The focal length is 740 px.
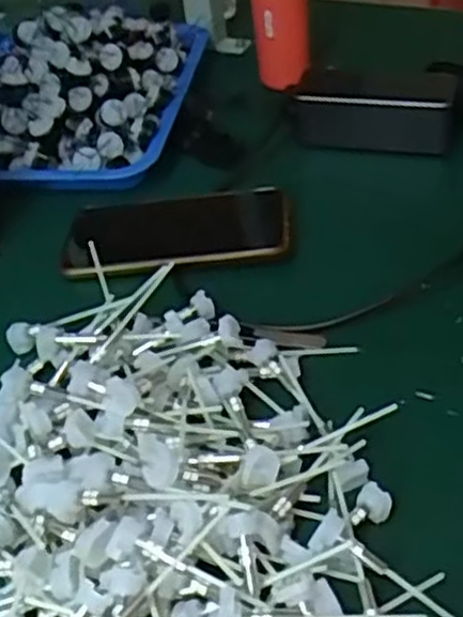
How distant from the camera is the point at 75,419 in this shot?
39.3 cm

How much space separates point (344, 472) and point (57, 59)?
433mm

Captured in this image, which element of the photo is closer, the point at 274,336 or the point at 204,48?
the point at 274,336

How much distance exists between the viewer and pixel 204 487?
0.360 meters

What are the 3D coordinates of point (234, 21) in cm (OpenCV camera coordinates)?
(0.4, -34.6, 88.1)

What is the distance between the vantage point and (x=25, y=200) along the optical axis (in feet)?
1.952

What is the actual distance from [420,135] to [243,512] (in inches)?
14.92

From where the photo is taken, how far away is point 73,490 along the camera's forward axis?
36.6 cm

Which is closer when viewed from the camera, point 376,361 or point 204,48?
point 376,361

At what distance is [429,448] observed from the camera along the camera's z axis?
1.323 feet

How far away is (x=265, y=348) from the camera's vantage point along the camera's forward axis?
438 mm

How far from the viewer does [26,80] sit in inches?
24.55

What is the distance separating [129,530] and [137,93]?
0.414 meters

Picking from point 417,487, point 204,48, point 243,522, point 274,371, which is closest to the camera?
point 243,522

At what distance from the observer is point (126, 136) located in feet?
2.087

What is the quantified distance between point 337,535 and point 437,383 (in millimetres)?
131

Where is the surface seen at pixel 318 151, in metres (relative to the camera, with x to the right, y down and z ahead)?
(0.075, -0.135, 0.630)

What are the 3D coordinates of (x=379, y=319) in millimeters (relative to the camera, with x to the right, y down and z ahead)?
(95, 7, 476)

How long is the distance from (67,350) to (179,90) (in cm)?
30.1

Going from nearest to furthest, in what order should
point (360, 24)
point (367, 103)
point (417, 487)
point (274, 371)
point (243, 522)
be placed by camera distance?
point (243, 522) → point (417, 487) → point (274, 371) → point (367, 103) → point (360, 24)

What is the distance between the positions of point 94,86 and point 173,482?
40.5 cm

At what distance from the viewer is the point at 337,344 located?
0.462 metres

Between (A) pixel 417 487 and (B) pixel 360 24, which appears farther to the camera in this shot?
(B) pixel 360 24
